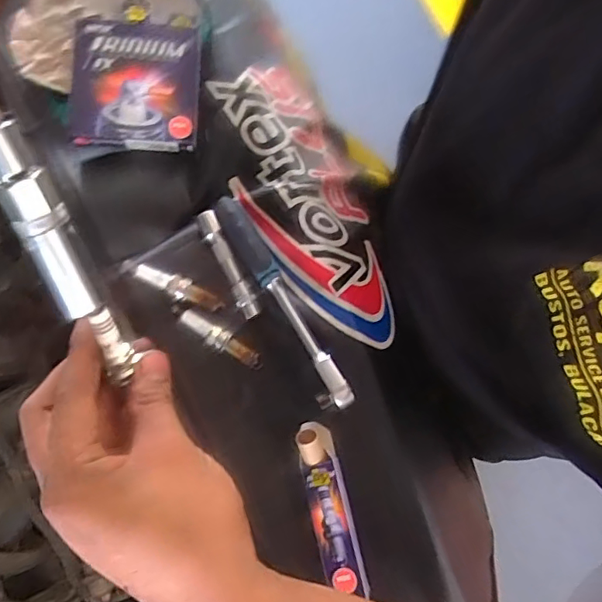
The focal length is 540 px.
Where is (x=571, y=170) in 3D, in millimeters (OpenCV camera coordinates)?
(117, -57, 237)

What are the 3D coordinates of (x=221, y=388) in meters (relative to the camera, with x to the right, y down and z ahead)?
(-0.061, 0.066, 0.403)

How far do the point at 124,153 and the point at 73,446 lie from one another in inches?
11.08

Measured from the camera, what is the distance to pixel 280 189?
435 mm

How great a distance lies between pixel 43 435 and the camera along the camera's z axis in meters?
0.245

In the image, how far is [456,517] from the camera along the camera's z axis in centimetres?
44.9

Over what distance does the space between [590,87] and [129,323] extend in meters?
0.316

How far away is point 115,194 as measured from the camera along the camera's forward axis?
430 millimetres

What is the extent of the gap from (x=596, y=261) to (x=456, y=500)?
0.294 meters

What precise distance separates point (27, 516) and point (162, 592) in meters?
0.312

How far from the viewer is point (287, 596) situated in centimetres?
22.9

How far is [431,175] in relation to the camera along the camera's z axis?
355mm

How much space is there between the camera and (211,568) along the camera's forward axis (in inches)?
8.58

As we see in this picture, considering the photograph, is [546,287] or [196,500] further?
[546,287]

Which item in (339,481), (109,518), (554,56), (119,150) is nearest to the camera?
(109,518)

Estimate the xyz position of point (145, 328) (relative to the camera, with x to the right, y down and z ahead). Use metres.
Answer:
(-0.116, 0.021, 0.397)

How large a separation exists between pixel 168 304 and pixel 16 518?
24.4 cm

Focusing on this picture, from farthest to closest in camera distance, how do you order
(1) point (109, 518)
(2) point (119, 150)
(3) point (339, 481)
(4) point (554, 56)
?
1. (2) point (119, 150)
2. (3) point (339, 481)
3. (4) point (554, 56)
4. (1) point (109, 518)

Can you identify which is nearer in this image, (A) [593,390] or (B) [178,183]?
(A) [593,390]

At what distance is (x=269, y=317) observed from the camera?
0.419 meters

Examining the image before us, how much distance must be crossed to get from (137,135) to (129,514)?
0.323 meters

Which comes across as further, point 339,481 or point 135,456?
point 339,481

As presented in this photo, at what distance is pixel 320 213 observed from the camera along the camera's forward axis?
43.2 cm
